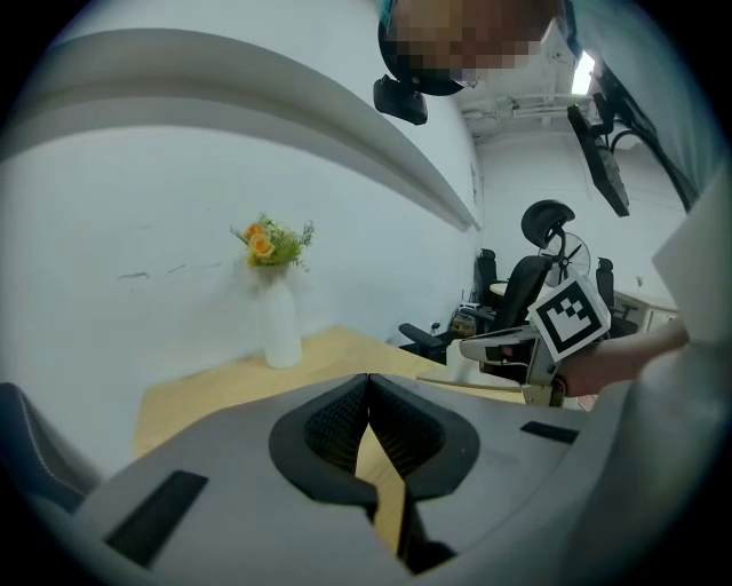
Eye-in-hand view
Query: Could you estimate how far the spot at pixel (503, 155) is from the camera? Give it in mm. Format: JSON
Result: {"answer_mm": 2017}
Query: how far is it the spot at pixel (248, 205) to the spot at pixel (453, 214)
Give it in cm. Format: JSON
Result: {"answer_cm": 181.3}
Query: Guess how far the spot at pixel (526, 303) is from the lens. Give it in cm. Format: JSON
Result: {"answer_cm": 40.7}
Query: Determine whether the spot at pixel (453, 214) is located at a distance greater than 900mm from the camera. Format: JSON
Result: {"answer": true}
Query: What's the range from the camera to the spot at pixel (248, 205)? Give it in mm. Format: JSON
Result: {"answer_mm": 360}
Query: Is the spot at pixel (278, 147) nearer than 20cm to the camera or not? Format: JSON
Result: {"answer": false}
